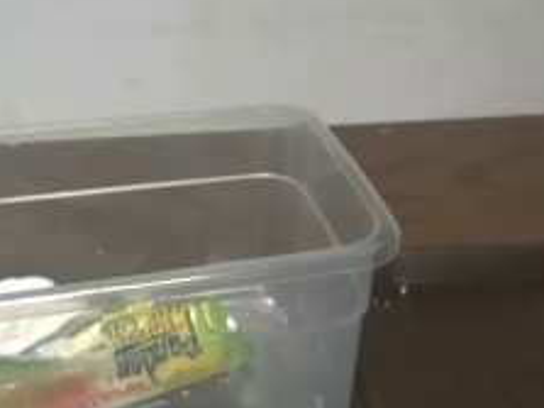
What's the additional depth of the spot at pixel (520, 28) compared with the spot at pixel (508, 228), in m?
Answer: 0.132 metres.
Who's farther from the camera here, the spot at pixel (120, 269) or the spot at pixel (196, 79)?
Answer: The spot at pixel (196, 79).
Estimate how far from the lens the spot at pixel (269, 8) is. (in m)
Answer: 0.585 metres.
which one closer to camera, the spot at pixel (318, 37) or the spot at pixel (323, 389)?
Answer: The spot at pixel (323, 389).
